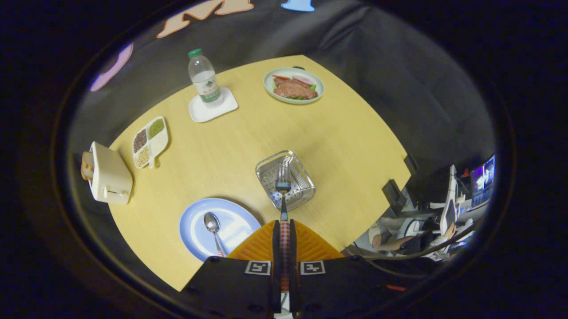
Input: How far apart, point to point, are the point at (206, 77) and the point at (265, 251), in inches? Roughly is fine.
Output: 15 in
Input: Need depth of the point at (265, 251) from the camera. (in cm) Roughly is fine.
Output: 8 cm
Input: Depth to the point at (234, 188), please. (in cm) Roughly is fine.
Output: 31 cm
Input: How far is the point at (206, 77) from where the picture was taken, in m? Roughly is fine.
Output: 0.24 m
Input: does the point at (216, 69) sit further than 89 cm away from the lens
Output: No
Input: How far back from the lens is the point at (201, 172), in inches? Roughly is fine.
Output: 12 in
